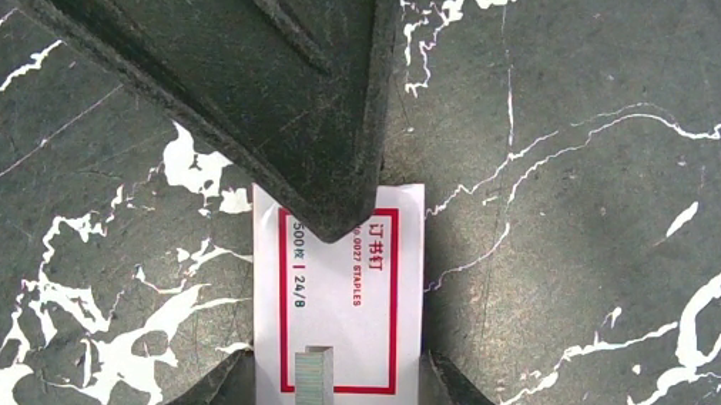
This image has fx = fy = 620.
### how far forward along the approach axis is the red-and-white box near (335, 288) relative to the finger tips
7 millimeters ahead.

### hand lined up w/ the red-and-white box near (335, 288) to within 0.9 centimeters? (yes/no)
No.

